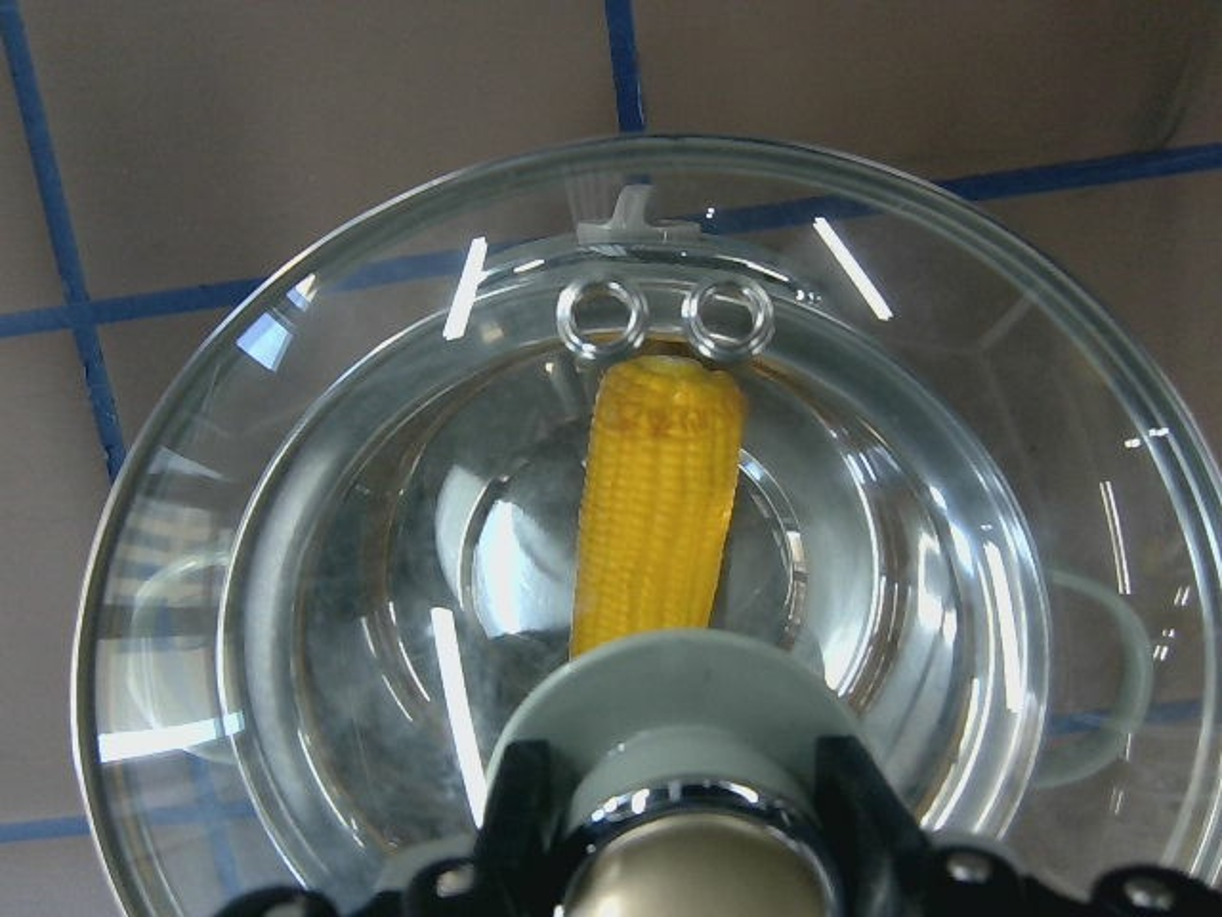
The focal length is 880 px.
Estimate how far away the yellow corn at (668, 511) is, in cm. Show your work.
True span ~ 4.7 cm
Opposite edges: (584, 500), (728, 519)
Apparent span = sqrt((728 - 584)**2 + (519 - 500)**2) = 145 px
Distance from the camera = focal length * true span / apparent span = 880 * 4.7 / 145 = 28.5 cm
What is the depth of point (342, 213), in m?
0.355
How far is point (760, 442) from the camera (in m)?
0.304
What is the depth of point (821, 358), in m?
0.252
